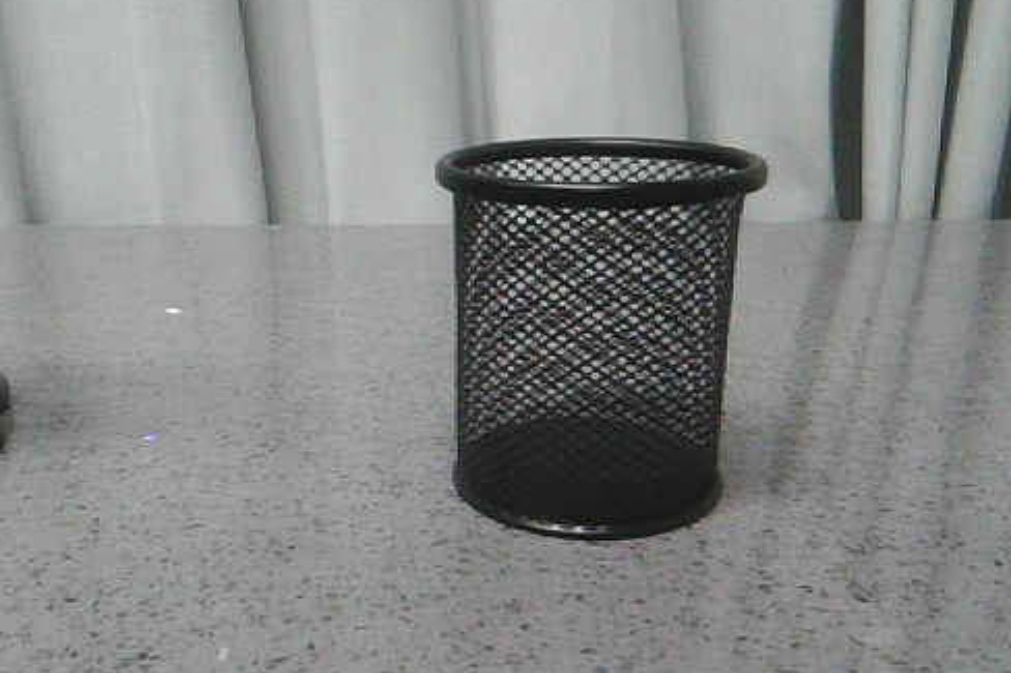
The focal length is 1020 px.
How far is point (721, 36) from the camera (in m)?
0.677
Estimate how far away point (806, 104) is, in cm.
67.5
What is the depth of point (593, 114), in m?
0.644
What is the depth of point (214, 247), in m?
0.678
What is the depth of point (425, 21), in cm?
63.3
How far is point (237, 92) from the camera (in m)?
0.646
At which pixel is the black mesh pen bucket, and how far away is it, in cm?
(595, 350), 26.0 cm
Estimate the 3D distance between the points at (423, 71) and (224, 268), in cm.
18.3
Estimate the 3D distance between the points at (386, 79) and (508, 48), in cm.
8.1
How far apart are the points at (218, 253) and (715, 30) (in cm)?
36.2
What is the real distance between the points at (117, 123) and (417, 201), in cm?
21.3
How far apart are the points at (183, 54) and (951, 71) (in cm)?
49.7
